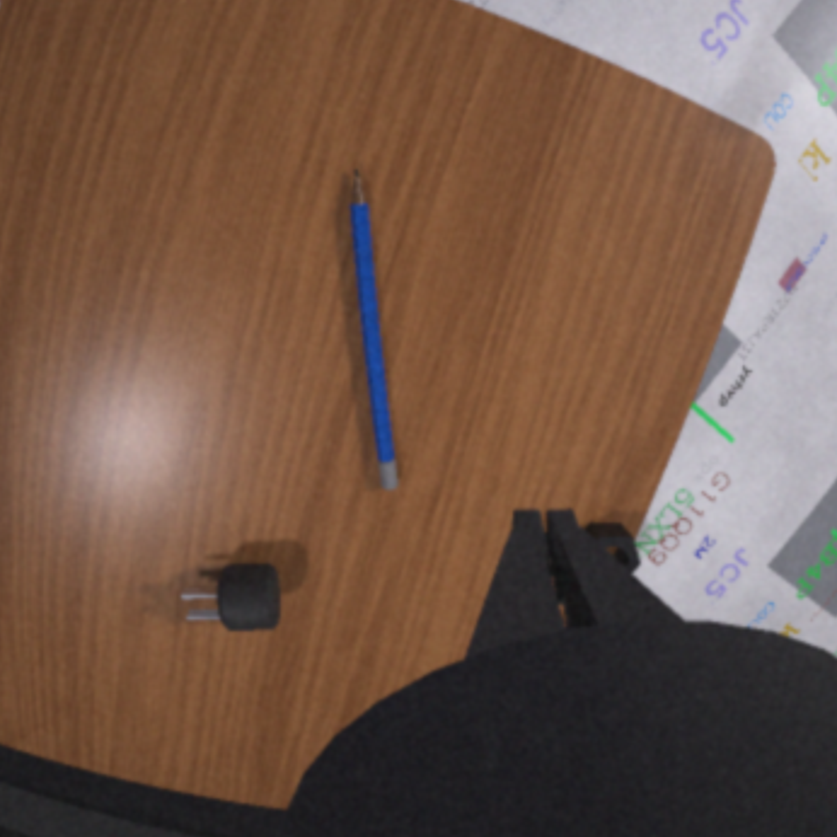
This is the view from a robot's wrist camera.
> How much approach distance remains between the fingertips and the charger?
13.0 centimetres.
> left/right distance from the fingertips to the pencil
Left 6.6 centimetres.
> What vertical correction in the tool frame aligns the tool tip with the pencil?
Up 3.5 centimetres.
> From the jaws, how far left or right is the charger?
Left 12.8 centimetres.
